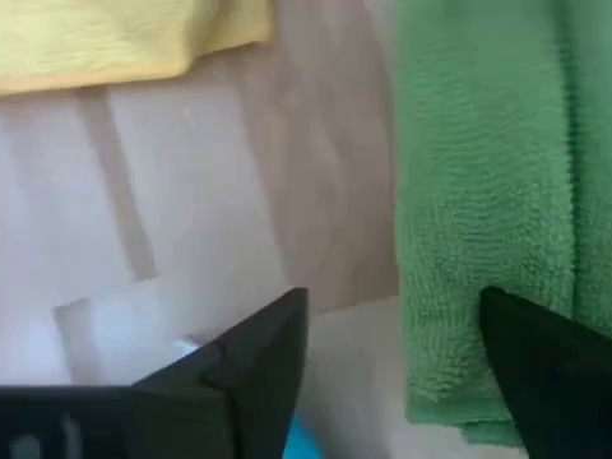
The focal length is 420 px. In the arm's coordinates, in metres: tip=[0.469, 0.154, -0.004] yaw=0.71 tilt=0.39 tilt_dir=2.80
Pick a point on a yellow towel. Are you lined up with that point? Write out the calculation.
Yellow towel: at (28, 45)
Spot straight below the gripper: (396, 299)
Error right in the picture ~ -0.119 m
Error up in the picture ~ 0.078 m
Picture right, in the arm's axes = (cos(yaw), sin(yaw)) = (cos(0.71), sin(0.71)) = (0.758, 0.652)
Picture up, in the arm's axes = (-sin(yaw), cos(yaw)) = (-0.652, 0.758)
Move = error right * picture right + error up * picture up = -0.119 * (0.758, 0.652) + 0.078 * (-0.652, 0.758) = (-0.141, -0.018) m
Target = tip + move = (0.469, 0.154) + (-0.141, -0.018) = (0.328, 0.136) m
Distance to move = sqrt((-0.141)**2 + (-0.018)**2) = 0.142 m
Lined up (within 0.02 m)? 0.142 >= 0.02, so no
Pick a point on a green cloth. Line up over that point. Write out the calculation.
Green cloth: at (580, 102)
Spot straight below the gripper: (396, 299)
Error right in the picture ~ 0.046 m
Error up in the picture ~ 0.050 m
Picture right, in the arm's axes = (cos(yaw), sin(yaw)) = (cos(0.71), sin(0.71)) = (0.758, 0.652)
Picture up, in the arm's axes = (-sin(yaw), cos(yaw)) = (-0.652, 0.758)
Move = error right * picture right + error up * picture up = 0.046 * (0.758, 0.652) + 0.050 * (-0.652, 0.758) = (0.002, 0.068) m
Target = tip + move = (0.469, 0.154) + (0.002, 0.068) = (0.471, 0.222) m
Distance to move = sqrt(0.002**2 + 0.068**2) = 0.068 m
Lined up to begin with (within 0.02 m)? 0.068 >= 0.02, so no
